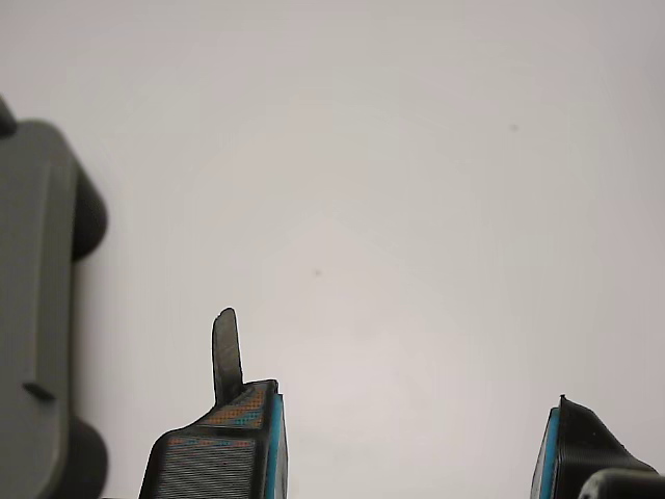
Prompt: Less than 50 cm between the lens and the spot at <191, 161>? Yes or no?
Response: Yes.

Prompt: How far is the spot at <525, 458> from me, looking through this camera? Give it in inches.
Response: 10.4

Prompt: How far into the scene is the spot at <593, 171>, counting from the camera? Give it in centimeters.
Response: 31.9

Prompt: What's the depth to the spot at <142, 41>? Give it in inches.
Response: 14.6

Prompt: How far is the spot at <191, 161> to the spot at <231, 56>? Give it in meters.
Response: 0.068

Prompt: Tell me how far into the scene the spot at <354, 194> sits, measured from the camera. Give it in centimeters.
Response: 31.9

